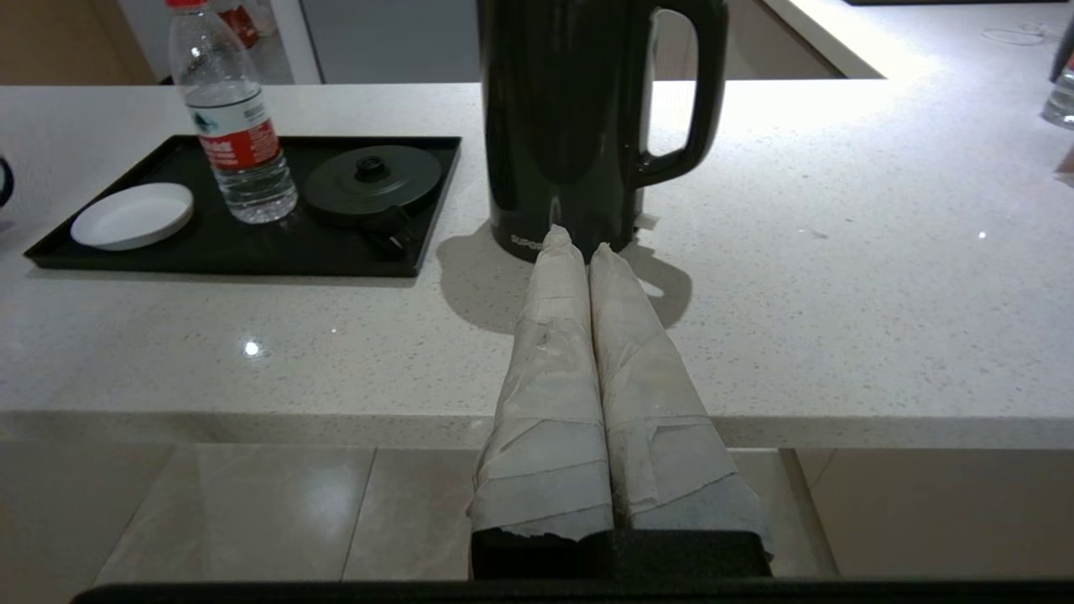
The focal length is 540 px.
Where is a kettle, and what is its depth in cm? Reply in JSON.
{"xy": [562, 126], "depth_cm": 38.6}
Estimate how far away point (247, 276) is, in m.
0.468
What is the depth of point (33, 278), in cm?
46.7
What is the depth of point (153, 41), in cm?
281.6
